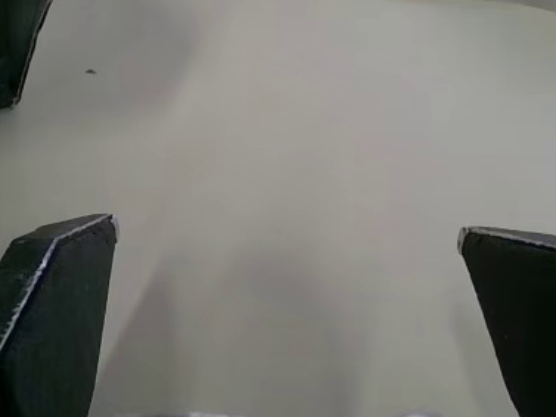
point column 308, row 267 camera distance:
13cm.
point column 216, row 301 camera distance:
12cm.
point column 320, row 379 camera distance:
11cm.
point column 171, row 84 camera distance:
16cm.
